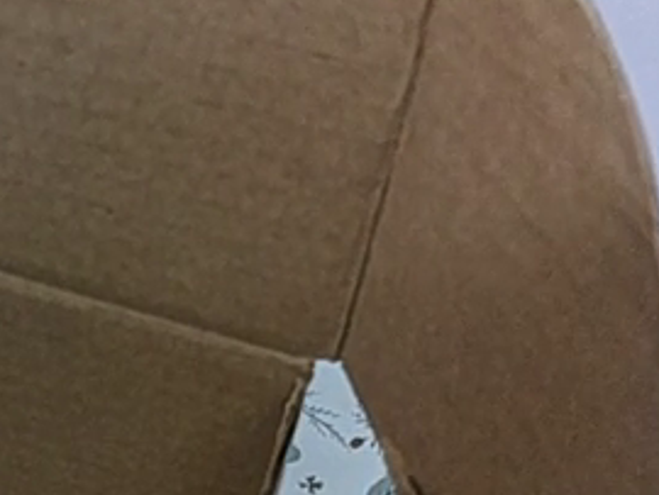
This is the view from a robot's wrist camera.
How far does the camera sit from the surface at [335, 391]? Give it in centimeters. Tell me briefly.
The distance between the lens and the surface at [335, 391] is 43.9 centimeters.

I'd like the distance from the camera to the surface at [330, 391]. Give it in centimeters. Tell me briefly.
Looking through the camera, the surface at [330, 391] is about 43.7 centimeters away.

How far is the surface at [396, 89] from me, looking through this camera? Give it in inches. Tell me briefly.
From where the picture was taken, the surface at [396, 89] is about 3.1 inches away.

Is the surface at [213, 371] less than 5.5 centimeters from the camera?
no

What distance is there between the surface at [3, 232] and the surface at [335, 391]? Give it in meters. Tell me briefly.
Between the surface at [3, 232] and the surface at [335, 391], the distance is 0.352 meters.

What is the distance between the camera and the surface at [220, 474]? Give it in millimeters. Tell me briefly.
Seen from the camera, the surface at [220, 474] lies at a depth of 121 millimeters.

